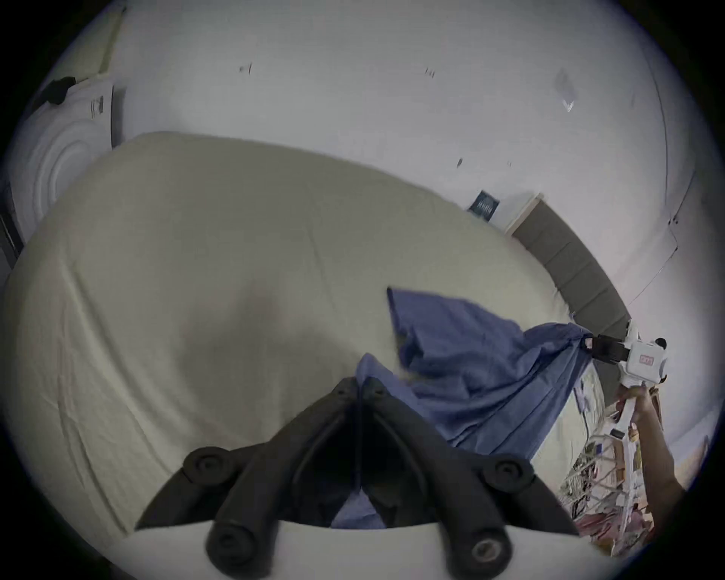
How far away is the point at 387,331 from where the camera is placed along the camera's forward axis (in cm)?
29.6

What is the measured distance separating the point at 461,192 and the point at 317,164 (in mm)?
745

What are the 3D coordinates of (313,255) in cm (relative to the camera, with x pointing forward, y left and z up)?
(32.8, 7.8, 5.5)

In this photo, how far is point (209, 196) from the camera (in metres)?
0.316

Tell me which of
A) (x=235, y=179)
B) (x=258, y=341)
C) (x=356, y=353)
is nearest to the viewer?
(x=258, y=341)

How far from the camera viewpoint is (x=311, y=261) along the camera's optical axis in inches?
12.52

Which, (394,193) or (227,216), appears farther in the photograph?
(394,193)

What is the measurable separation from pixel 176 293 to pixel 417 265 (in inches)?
16.33

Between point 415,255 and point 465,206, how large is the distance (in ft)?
2.649

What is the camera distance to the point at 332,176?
557mm

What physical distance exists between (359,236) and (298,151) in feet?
1.606

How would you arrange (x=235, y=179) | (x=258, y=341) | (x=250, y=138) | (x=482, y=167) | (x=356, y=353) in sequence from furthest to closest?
1. (x=482, y=167)
2. (x=250, y=138)
3. (x=235, y=179)
4. (x=356, y=353)
5. (x=258, y=341)

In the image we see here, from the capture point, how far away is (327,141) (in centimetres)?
69.4

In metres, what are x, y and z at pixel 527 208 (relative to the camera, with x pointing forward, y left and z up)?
(0.988, -0.999, 0.503)

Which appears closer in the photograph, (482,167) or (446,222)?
(446,222)

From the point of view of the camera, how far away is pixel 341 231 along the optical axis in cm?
39.6

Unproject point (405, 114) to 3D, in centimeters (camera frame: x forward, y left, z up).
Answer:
(63.4, -16.4, 68.4)

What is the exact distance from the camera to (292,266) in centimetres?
29.8

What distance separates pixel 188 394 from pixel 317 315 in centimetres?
18.1

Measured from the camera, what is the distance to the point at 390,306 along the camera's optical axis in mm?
326

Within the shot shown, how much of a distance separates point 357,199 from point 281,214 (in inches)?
8.78

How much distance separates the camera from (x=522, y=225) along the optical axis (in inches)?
39.97

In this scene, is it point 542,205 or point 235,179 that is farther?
point 542,205
